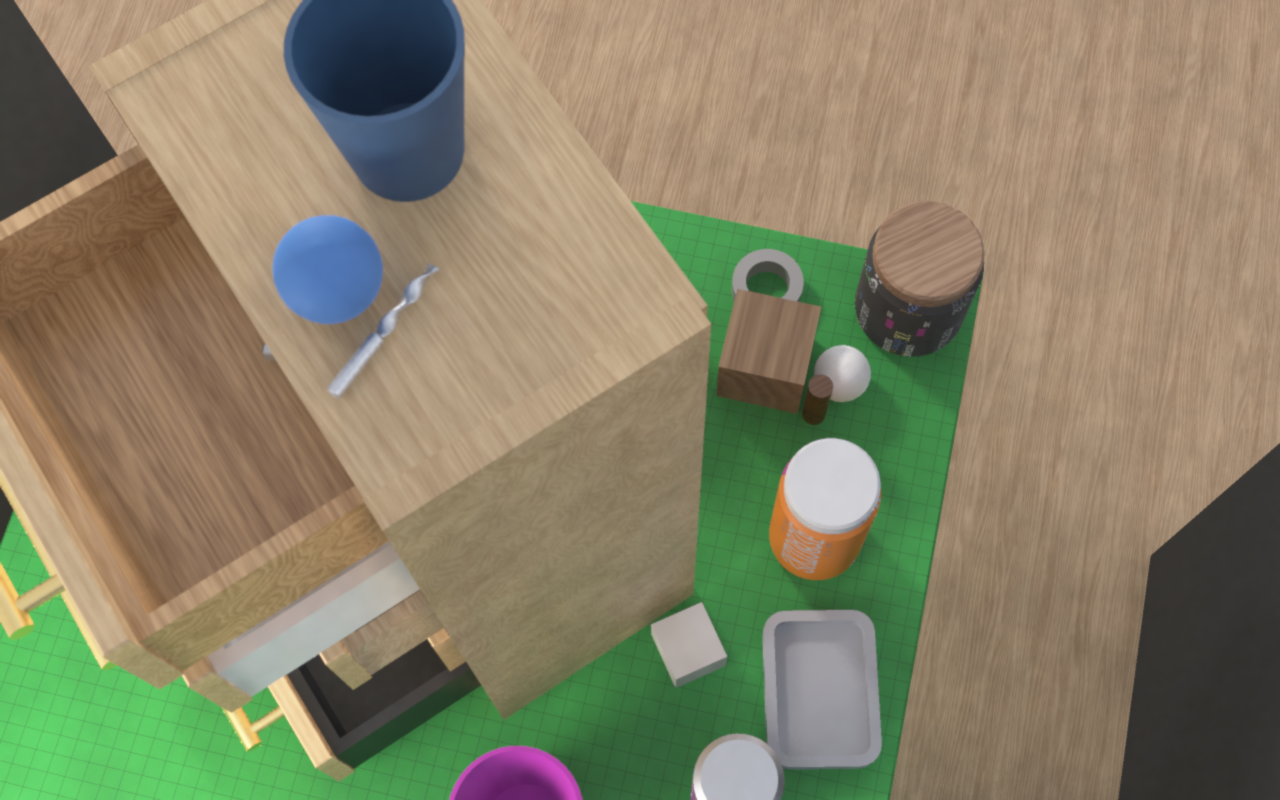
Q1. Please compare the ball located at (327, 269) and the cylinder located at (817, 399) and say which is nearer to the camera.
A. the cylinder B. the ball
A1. B

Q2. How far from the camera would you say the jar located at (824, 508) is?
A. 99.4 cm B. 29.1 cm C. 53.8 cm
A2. A

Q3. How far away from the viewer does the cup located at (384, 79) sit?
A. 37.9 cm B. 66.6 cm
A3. B

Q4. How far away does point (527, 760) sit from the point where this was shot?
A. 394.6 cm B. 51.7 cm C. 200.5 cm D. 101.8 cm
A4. D

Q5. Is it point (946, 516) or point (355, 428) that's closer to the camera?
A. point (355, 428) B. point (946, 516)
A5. A

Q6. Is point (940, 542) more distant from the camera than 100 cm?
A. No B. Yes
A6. B

